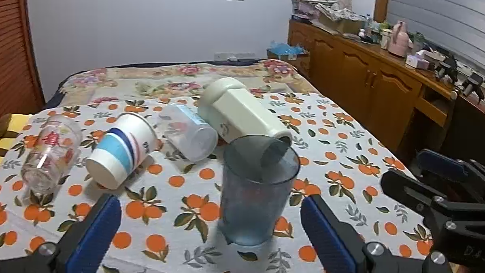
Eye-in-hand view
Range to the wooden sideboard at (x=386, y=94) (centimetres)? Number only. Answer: 126.3
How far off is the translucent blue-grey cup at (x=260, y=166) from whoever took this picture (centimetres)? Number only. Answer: 19.7
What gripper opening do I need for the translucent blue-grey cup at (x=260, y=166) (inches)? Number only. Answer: 2.3
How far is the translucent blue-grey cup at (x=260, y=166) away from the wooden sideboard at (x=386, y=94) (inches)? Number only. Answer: 59.6
